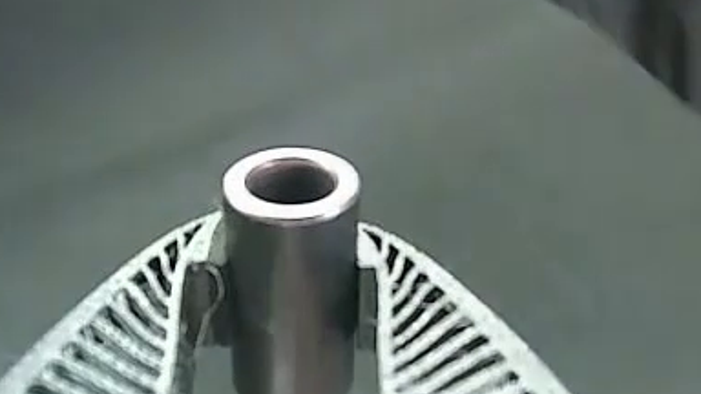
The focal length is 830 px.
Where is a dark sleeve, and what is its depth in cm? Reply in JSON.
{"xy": [291, 307], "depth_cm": 11.7}
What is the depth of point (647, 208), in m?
0.43
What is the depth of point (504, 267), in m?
0.38
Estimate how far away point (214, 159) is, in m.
0.39
